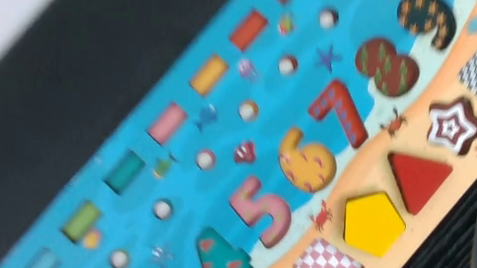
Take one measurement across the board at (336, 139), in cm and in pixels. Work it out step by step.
Real size ≈ 17.2 cm
Edge pixels: (208, 27), (436, 226)
Apparent size = √((436 − 208)² + (226 − 27)²) = 303 px
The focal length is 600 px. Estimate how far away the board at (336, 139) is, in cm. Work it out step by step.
Depth = focal length × real size ÷ apparent size = 600 × 17.2 ÷ 303 = 34.1 cm
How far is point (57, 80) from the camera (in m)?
0.355
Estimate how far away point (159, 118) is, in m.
0.349
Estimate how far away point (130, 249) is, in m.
0.337
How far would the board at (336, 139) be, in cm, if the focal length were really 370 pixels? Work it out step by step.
Depth = focal length × real size ÷ apparent size = 370 × 17.2 ÷ 303 = 21.0 cm
